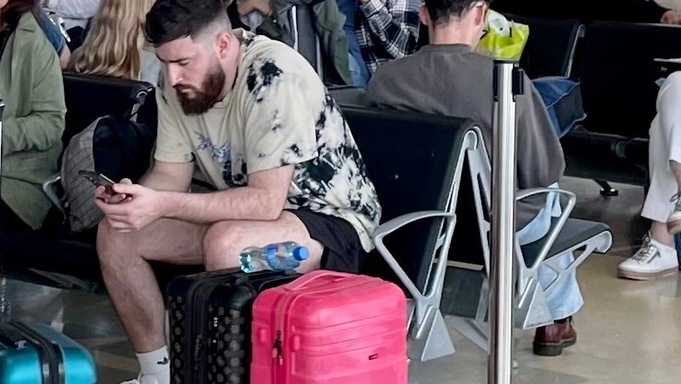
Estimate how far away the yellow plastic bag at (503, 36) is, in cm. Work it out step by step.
Opposite edges: (483, 29), (525, 45)
True size ≈ 16.1 cm
Apparent size = sqrt((525 - 483)^2 + (45 - 29)^2) = 45 px
Focal length ≈ 1740 px
Distance = focal length * true size / apparent size = 1740 * 16.1 / 45 = 622.5 cm
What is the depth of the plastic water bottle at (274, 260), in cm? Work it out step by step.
Opposite edges: (239, 257), (309, 257)
True size ≈ 17.3 cm
Apparent size = 309 - 239 = 70 px
Distance = focal length * true size / apparent size = 1740 * 17.3 / 70 = 430.0 cm
